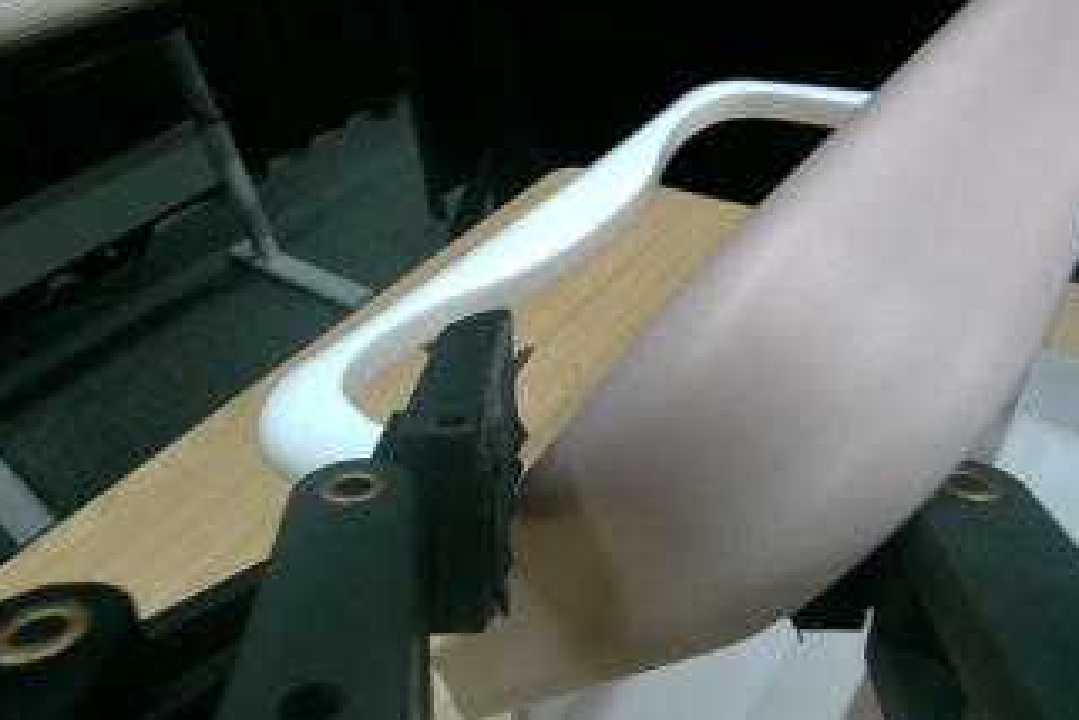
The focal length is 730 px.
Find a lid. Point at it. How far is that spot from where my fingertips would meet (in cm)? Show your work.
Where the fingertips would meet: at (603, 359), depth ~ 10.8 cm
Lid: at (801, 321), depth ~ 7.1 cm
Forward = object depth - fingertip depth = 7.1 - 10.8 = -3.7 cm
Right of the fingertips ~ 1.8 cm
Down from the fingertips ~ -0.2 cm
Total distance = sqrt(forward**2 + right**2 + down**2) = sqrt((-3.7)**2 + 1.8**2 + (-0.2)**2) = 4.1 cm
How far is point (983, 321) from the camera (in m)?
0.073
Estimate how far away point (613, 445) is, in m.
0.079
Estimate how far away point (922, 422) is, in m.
0.070
